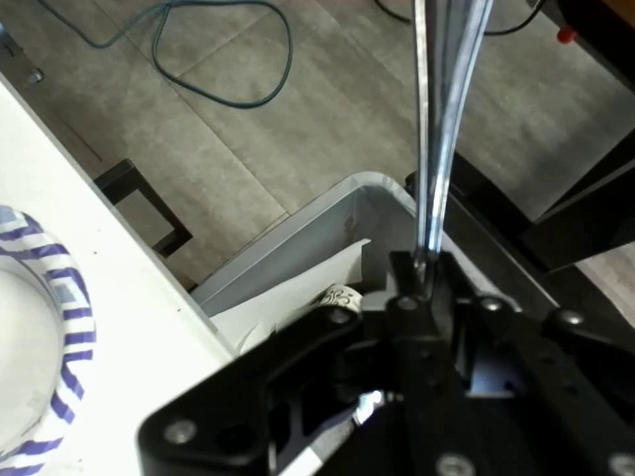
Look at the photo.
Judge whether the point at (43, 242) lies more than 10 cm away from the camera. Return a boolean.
True
